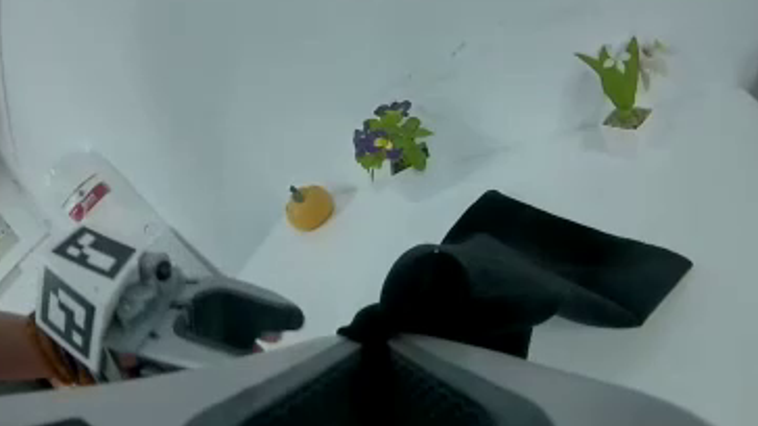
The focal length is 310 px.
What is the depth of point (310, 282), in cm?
48.1
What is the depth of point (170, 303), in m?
0.215
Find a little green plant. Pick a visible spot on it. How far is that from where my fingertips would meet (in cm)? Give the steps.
Where the fingertips would meet: at (355, 324), depth ≈ 10.7 cm
Little green plant: at (391, 136), depth ≈ 43.4 cm
Forward = object depth - fingertip depth = 43.4 - 10.7 = 32.7 cm
Right of the fingertips ≈ 3.0 cm
Down from the fingertips ≈ -10.9 cm
Distance = sqrt(forward^2 + right^2 + down^2) = sqrt(32.7^2 + 3.0^2 + (-10.9)^2) = 34.6 cm
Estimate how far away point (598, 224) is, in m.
0.286
